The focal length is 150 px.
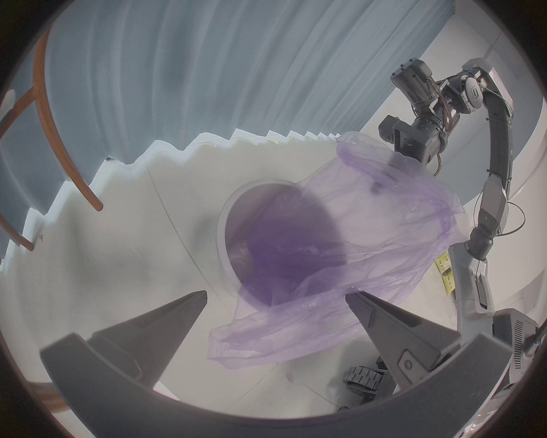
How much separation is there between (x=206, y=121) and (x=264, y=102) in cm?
27.9

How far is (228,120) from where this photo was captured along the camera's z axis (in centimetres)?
53.4

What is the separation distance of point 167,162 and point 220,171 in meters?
0.212

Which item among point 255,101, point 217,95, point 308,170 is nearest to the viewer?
point 217,95

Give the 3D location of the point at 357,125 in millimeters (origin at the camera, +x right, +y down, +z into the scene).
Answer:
(1002, -1101, 1412)

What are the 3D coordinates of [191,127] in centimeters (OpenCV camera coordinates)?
(-29.9, -34.1, 45.2)

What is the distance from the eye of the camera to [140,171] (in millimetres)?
397

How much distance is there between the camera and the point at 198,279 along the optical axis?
335 mm

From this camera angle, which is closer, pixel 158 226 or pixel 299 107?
pixel 158 226

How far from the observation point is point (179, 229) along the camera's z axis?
0.374m

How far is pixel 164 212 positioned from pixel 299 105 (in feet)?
2.703

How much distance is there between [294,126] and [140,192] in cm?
93.8

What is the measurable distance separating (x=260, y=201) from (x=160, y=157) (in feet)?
1.591

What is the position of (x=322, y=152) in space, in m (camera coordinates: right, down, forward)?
(0.378, -0.506, 1.028)

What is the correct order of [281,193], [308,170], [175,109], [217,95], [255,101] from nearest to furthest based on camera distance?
[281,193]
[175,109]
[217,95]
[255,101]
[308,170]

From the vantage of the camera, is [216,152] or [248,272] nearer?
[248,272]

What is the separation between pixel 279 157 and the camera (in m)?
0.748

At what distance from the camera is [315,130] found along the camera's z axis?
1043 millimetres

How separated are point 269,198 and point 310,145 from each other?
931mm

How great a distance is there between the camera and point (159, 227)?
1.153 ft

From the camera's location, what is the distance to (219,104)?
1.555 ft

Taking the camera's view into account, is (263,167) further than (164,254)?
Yes

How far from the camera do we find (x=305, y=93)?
62.2cm
